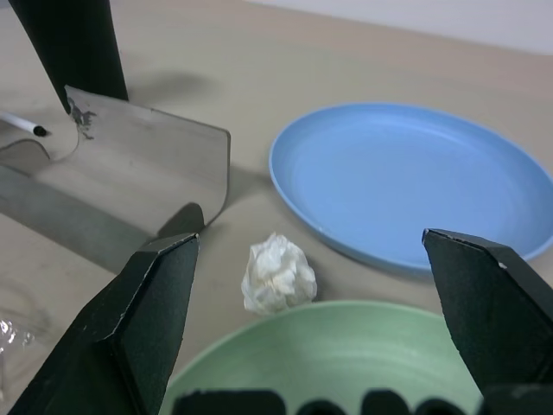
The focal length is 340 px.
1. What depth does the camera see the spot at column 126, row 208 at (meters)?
0.231m
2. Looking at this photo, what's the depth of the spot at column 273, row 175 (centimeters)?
21.9cm
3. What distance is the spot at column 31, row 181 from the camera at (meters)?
0.196m
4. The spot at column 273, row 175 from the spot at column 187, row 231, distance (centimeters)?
6.4cm
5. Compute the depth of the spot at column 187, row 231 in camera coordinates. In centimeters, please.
19.8cm
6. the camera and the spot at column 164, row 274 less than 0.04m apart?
No
